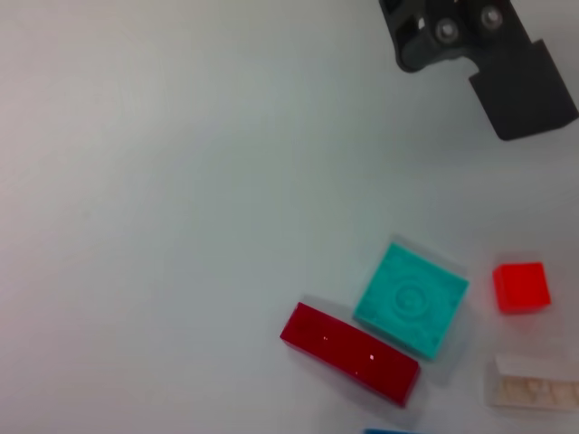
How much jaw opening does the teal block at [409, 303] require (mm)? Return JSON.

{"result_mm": 31}

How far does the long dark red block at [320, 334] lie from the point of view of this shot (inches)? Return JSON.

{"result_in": 7.7}

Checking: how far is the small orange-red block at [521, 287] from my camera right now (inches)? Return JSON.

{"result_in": 7.8}

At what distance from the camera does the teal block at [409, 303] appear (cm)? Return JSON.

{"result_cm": 19.8}

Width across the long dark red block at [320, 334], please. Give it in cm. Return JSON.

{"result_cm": 1.5}

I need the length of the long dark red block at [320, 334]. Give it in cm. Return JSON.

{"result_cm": 4.7}

